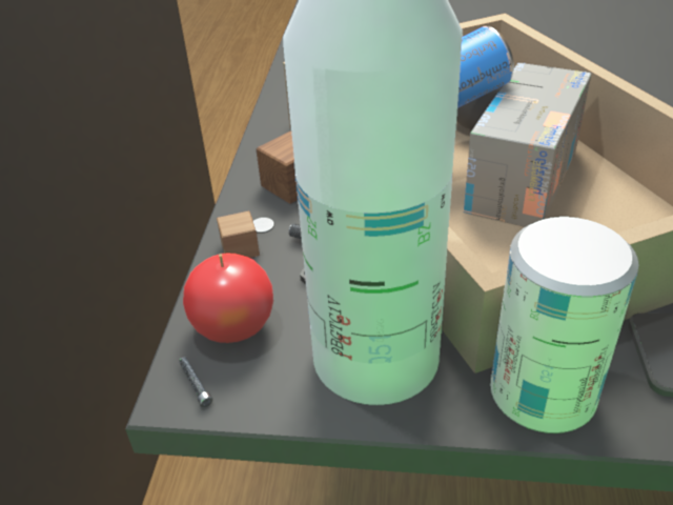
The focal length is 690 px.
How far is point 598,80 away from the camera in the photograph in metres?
0.65

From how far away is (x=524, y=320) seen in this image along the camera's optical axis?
387 millimetres

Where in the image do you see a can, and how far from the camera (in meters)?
(559, 321), 0.371 meters

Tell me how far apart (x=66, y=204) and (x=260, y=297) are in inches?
25.35

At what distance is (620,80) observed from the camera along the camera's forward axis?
2.079 ft

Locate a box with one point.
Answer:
[525, 144]

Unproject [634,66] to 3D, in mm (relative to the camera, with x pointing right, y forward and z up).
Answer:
(348, 823, 217)

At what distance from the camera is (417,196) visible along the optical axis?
35.8cm

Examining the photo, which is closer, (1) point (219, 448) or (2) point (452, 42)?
(2) point (452, 42)

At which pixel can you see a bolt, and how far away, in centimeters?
(196,384), 46.6 centimeters

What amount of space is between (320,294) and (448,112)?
13.5 cm

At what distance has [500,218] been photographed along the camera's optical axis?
0.60m

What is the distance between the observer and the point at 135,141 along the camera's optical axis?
1.26 meters

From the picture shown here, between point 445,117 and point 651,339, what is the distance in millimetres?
246

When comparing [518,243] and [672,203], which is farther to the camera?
[672,203]

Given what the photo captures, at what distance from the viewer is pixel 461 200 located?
2.050 feet

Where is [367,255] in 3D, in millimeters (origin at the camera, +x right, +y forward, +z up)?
(17, 376, -1)

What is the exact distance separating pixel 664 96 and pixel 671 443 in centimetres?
46.7

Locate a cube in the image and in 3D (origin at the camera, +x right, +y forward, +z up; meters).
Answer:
(239,235), at (-0.079, 0.561, 0.014)

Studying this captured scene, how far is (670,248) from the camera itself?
0.47 meters
